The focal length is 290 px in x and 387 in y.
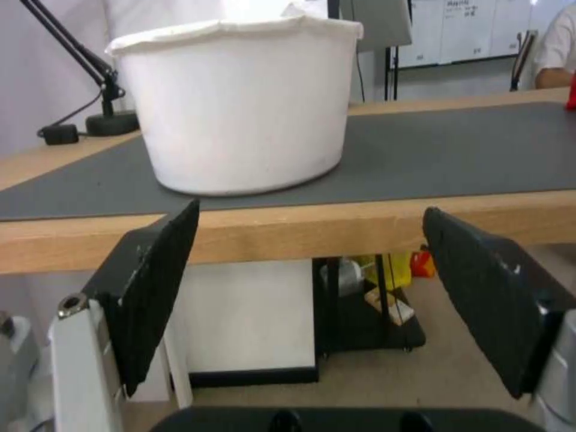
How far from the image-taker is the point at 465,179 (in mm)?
238

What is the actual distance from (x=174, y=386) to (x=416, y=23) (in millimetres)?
2886

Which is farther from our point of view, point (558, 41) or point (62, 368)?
point (558, 41)

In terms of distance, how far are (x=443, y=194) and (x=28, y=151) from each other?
25.05 inches

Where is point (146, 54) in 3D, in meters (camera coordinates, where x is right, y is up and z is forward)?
(-0.100, 0.086, 0.206)

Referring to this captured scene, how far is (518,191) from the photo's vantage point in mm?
212

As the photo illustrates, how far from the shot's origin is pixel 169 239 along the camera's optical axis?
3.99 inches

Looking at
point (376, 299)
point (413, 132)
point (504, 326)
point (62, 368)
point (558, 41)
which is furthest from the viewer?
point (558, 41)

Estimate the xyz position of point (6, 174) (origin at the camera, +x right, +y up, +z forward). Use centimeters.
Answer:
(-35.2, 3.9, 36.0)

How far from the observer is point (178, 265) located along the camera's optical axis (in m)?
0.109

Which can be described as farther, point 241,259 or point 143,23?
point 143,23

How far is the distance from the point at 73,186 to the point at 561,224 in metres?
0.419

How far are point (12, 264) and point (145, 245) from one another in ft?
0.672

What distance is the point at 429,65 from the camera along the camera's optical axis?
2.737 m

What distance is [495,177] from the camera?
0.781ft

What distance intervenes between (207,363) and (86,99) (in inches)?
30.73

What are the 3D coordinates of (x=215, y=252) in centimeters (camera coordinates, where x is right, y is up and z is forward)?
(-5.2, -2.0, 20.9)

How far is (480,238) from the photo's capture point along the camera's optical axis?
93 mm

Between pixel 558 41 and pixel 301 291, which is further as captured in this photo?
pixel 558 41

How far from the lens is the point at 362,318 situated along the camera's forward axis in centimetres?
125.8

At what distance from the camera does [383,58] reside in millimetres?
2689

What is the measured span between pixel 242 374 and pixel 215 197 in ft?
3.249

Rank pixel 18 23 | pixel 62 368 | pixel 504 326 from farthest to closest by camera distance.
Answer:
pixel 18 23 > pixel 504 326 > pixel 62 368
